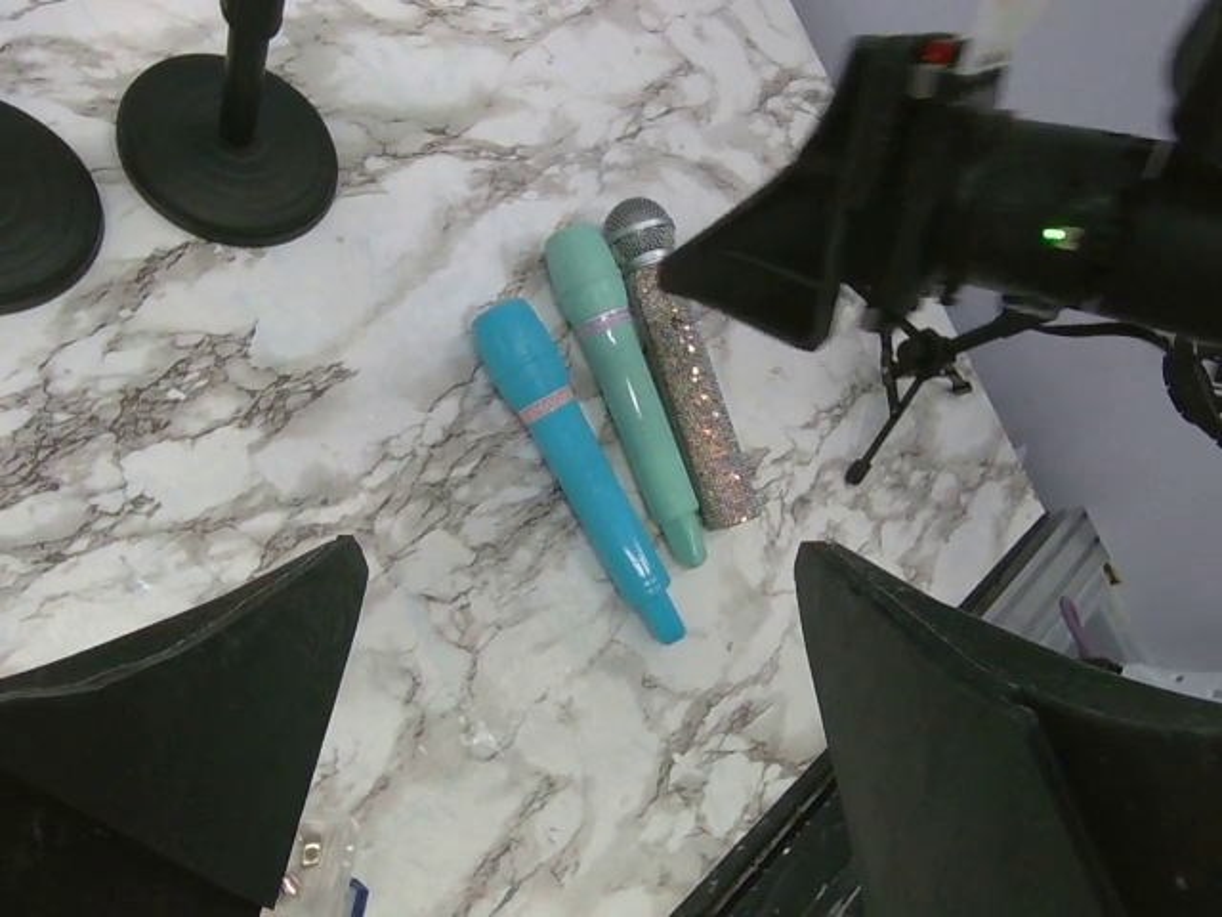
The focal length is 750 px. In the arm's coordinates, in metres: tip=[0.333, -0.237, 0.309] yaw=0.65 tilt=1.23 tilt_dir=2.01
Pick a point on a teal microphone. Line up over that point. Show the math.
Teal microphone: at (587, 285)
Where the gripper would land: (323, 645)
Gap right in the image: about 0.127 m
Gap up in the image: about 0.224 m
Image right, in the arm's axes = (cos(yaw), sin(yaw)) = (cos(0.65), sin(0.65)) = (0.796, 0.605)
Image up, in the arm's axes = (-sin(yaw), cos(yaw)) = (-0.605, 0.796)
Move = gap right * image right + gap up * image up = 0.127 * (0.796, 0.605) + 0.224 * (-0.605, 0.796) = (-0.034, 0.255) m
Goal = tip + move = (0.333, -0.237) + (-0.034, 0.255) = (0.299, 0.018) m
Distance to move = sqrt((-0.034)^2 + 0.255^2) = 0.257 m
Lined up already (within 0.02 m)? 0.257 >= 0.02, so no
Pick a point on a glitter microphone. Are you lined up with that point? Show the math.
Glitter microphone: at (638, 230)
Where the gripper would land: (323, 645)
Gap right in the image: about 0.162 m
Gap up in the image: about 0.270 m
Image right, in the arm's axes = (cos(yaw), sin(yaw)) = (cos(0.65), sin(0.65)) = (0.796, 0.605)
Image up, in the arm's axes = (-sin(yaw), cos(yaw)) = (-0.605, 0.796)
Move = gap right * image right + gap up * image up = 0.162 * (0.796, 0.605) + 0.270 * (-0.605, 0.796) = (-0.034, 0.313) m
Goal = tip + move = (0.333, -0.237) + (-0.034, 0.313) = (0.299, 0.076) m
Distance to move = sqrt((-0.034)^2 + 0.313^2) = 0.315 m
Lined up (within 0.02 m)? 0.315 >= 0.02, so no
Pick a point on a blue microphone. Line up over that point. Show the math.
Blue microphone: at (524, 362)
Where the gripper would land: (323, 645)
Gap right in the image: about 0.087 m
Gap up in the image: about 0.160 m
Image right, in the arm's axes = (cos(yaw), sin(yaw)) = (cos(0.65), sin(0.65)) = (0.796, 0.605)
Image up, in the arm's axes = (-sin(yaw), cos(yaw)) = (-0.605, 0.796)
Move = gap right * image right + gap up * image up = 0.087 * (0.796, 0.605) + 0.160 * (-0.605, 0.796) = (-0.028, 0.180) m
Goal = tip + move = (0.333, -0.237) + (-0.028, 0.180) = (0.305, -0.057) m
Distance to move = sqrt((-0.028)^2 + 0.180^2) = 0.182 m
Lined up already (within 0.02 m)? 0.182 >= 0.02, so no
